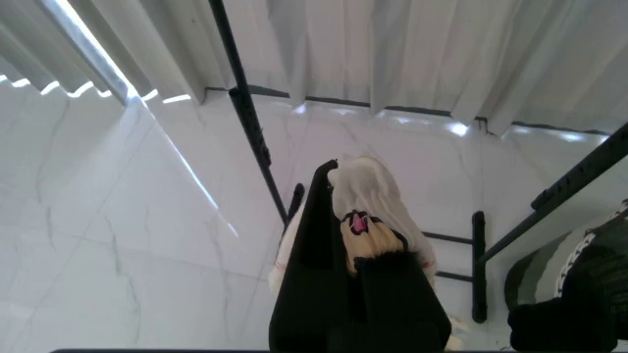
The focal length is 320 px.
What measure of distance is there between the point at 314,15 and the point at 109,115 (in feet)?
4.01

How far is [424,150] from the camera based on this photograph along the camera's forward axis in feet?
4.67

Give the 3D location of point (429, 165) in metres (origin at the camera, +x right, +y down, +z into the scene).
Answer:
(0.512, -0.059, 1.383)

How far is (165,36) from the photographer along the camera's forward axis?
1362mm

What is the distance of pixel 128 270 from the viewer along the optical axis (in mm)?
1242

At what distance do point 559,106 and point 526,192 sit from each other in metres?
0.39

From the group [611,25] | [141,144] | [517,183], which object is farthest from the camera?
[141,144]

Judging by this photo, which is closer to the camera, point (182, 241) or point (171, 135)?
point (182, 241)

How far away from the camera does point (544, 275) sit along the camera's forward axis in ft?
2.50

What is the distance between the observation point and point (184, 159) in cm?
150.7

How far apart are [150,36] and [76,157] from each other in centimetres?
72.1

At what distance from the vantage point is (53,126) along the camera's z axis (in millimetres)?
1673

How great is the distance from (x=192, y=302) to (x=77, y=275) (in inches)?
20.19

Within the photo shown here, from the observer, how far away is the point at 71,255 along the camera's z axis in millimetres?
1293

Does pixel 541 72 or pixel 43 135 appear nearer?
pixel 541 72

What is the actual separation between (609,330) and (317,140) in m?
1.16

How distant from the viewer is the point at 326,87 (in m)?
1.55

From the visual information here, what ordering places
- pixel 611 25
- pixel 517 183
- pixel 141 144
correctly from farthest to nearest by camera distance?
pixel 141 144 > pixel 517 183 > pixel 611 25

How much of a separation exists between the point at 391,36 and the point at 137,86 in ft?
4.24

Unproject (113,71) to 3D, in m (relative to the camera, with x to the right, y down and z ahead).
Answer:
(-1.027, -0.558, 1.614)

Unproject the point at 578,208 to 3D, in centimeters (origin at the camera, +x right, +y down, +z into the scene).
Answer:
(104.9, 11.6, 123.1)

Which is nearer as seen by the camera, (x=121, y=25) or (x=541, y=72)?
(x=541, y=72)

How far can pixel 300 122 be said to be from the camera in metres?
1.56
